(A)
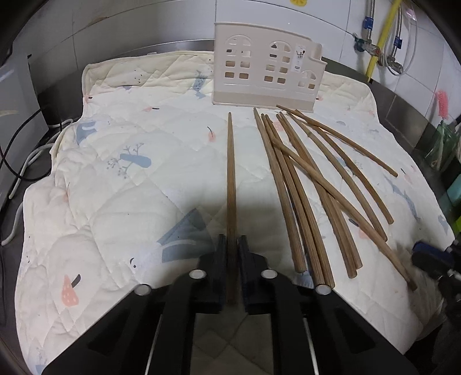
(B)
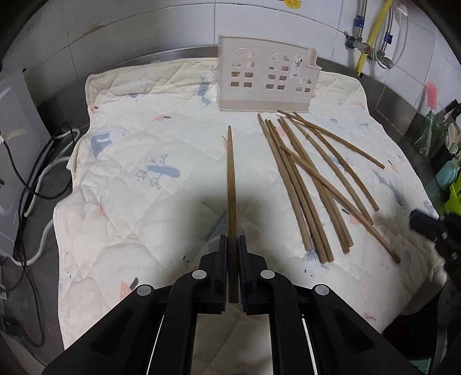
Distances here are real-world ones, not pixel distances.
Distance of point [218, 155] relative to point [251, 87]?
about 5.8 inches
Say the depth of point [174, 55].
about 10.1 inches
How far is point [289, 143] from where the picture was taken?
about 9.8 inches
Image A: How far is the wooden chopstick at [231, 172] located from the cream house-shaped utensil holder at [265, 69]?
about 7.4 inches
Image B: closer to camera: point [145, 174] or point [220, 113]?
point [145, 174]
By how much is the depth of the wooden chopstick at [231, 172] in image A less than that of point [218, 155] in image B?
2.7 inches
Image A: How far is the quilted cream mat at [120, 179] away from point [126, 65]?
about 10.1 inches
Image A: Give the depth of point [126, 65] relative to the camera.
about 8.9 inches
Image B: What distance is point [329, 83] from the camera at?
about 14.0 inches
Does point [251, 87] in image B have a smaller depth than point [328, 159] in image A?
no
